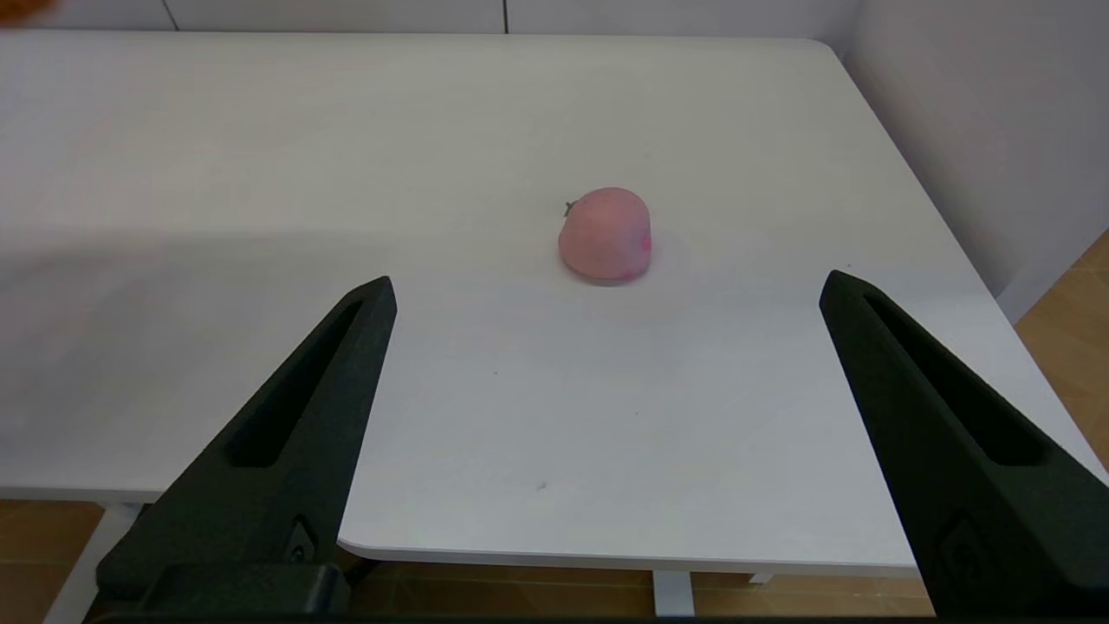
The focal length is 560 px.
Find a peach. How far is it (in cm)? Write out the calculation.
Location: (606, 235)
Edge pixels: (605, 188), (605, 284)
Apparent size = 284 - 188 = 96 px
True size ≈ 6.1 cm
Distance from the camera = focal length × true size / apparent size = 560 × 6.1 / 96 = 35.6 cm
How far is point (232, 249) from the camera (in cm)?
39.7
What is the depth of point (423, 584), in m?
0.817
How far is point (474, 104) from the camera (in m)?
0.527
